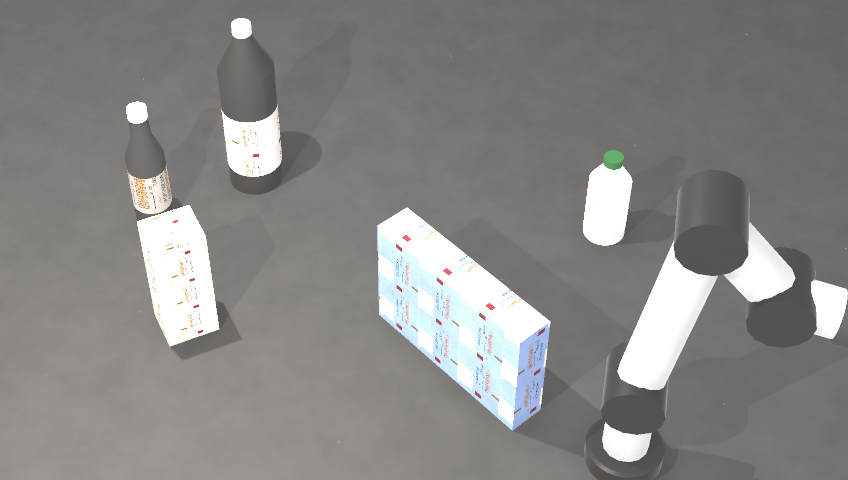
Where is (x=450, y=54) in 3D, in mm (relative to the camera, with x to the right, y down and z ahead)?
(48, -335, 2562)

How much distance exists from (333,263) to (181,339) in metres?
0.270

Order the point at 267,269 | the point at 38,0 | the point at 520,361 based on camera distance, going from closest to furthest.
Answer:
the point at 520,361 < the point at 267,269 < the point at 38,0

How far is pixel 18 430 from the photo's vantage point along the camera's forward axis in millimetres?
1973

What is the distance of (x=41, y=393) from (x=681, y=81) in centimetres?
122.5

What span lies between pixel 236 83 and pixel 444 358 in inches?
20.61

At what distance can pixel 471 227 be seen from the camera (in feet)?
7.404

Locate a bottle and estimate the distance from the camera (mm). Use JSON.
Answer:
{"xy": [607, 201], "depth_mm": 2163}

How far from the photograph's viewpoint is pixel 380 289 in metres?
2.080

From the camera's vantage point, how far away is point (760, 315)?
5.473 feet

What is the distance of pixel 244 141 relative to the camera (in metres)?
2.222

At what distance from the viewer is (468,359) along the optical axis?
197.5cm

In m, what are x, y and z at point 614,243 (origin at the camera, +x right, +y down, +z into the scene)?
(0.300, 0.006, 2.233)

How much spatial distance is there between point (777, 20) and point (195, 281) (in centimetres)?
125.8

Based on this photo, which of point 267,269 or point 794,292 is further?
point 267,269

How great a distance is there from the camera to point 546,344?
1899 millimetres

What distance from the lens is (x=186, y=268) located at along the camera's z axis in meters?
1.986

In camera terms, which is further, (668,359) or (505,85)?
(505,85)
